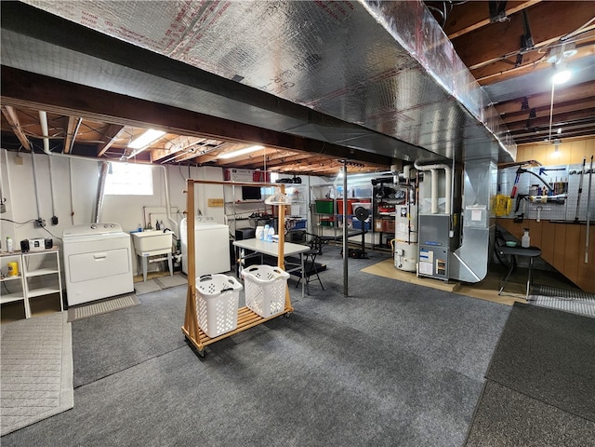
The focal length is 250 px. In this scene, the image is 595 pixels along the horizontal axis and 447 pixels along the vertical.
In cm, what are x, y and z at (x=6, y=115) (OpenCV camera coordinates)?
(-249, -92, 210)

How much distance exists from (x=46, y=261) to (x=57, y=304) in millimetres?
842

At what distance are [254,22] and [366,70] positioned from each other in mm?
528

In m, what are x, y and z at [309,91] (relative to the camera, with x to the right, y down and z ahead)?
(0.06, -0.68, 1.26)

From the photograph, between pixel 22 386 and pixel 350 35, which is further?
pixel 22 386

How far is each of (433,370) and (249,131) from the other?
113 inches

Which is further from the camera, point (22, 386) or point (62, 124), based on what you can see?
point (62, 124)

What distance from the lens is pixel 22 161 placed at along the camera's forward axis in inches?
146

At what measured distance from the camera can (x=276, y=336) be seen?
2.64 m

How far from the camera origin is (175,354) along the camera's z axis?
238 cm

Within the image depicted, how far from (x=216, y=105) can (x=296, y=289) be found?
124 inches

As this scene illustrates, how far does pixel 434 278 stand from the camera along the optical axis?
4348 mm

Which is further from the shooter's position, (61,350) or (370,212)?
(370,212)

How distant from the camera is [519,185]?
470cm

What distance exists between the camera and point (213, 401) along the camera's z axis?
1.81 meters

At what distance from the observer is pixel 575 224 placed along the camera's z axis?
12.4 ft

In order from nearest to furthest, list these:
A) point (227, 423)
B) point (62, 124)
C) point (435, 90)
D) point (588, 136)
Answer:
point (435, 90)
point (227, 423)
point (62, 124)
point (588, 136)

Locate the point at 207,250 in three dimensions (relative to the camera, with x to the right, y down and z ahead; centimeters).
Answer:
(-170, 52, 467)

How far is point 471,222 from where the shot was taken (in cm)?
386

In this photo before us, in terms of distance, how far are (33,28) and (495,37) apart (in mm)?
2381

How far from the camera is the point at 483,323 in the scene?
2879 millimetres

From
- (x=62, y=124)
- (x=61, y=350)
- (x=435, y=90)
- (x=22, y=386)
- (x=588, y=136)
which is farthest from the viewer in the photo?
(x=588, y=136)

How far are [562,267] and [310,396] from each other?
4.61m
